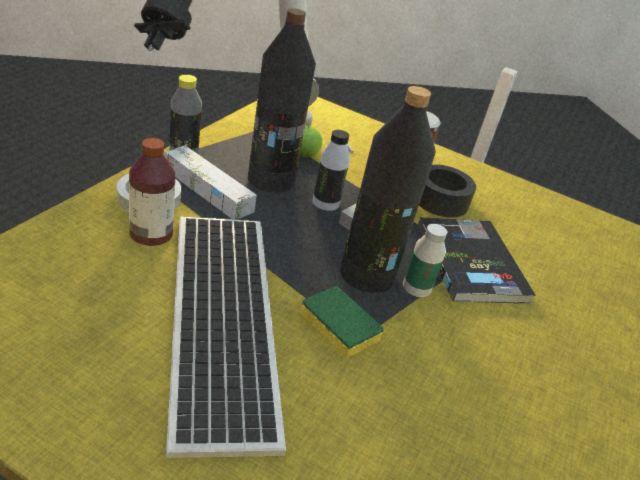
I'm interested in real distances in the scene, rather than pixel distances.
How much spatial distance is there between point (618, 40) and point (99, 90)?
303.9 centimetres

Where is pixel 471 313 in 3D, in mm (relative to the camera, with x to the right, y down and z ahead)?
(232, 113, 975)

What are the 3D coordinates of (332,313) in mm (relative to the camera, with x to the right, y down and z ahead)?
(17, 102, 882)

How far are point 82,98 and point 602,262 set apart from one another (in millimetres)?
2507

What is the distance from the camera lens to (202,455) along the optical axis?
0.69m

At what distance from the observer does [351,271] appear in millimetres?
964

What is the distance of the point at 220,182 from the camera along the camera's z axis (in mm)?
1075

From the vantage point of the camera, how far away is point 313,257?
3.332 feet

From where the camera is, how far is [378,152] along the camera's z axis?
85.0 centimetres

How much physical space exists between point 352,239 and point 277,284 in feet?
0.43

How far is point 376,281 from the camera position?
95.8cm

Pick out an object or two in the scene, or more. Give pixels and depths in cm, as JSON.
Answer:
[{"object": "keyboard", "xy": [223, 345], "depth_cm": 81.0}, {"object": "book", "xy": [479, 264], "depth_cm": 104.9}]

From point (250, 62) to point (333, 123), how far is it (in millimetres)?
2230

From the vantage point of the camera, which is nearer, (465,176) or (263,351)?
(263,351)

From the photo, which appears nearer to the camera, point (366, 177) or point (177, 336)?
point (177, 336)

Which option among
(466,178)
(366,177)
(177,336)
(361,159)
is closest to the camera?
(177,336)

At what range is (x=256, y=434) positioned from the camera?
71.3cm

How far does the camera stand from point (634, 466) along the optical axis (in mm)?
793
